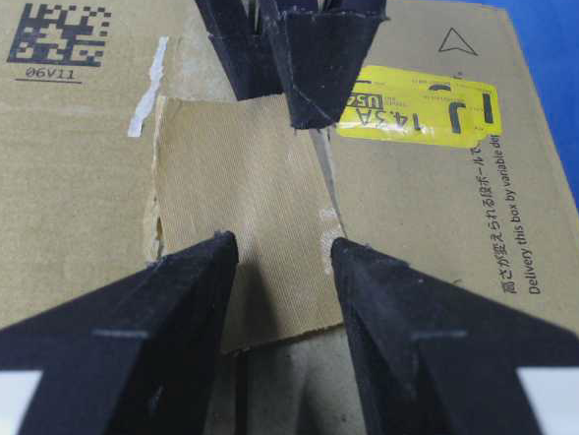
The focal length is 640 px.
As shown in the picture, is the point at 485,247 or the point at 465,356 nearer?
the point at 465,356

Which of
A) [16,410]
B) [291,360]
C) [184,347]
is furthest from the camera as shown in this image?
[291,360]

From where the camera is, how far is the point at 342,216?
7.36 inches

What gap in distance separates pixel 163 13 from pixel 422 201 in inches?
4.40

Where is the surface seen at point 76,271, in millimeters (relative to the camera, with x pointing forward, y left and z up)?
(169, 57, -14)

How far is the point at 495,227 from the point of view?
19.2 centimetres

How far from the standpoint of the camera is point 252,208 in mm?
179

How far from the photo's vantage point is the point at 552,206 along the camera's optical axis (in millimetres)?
200

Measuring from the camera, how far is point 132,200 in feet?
0.601

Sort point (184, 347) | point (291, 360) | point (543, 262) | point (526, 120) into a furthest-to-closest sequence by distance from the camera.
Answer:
1. point (526, 120)
2. point (543, 262)
3. point (291, 360)
4. point (184, 347)

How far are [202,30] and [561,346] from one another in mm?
171

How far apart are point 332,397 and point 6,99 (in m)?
0.136

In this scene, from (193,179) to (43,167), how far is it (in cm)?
4.4

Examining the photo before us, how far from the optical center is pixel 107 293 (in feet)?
0.381

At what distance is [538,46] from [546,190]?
239 millimetres

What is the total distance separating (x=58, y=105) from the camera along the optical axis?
20.0 centimetres

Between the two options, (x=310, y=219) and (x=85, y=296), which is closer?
(x=85, y=296)

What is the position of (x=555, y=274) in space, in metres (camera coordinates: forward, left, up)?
(0.185, -0.077, -0.016)

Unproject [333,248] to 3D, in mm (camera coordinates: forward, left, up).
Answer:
(162, -11, -8)

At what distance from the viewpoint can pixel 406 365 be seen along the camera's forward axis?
0.304 feet

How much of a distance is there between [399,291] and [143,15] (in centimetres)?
15.4

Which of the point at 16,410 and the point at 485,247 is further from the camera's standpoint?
the point at 485,247

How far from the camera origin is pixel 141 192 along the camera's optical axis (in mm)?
185
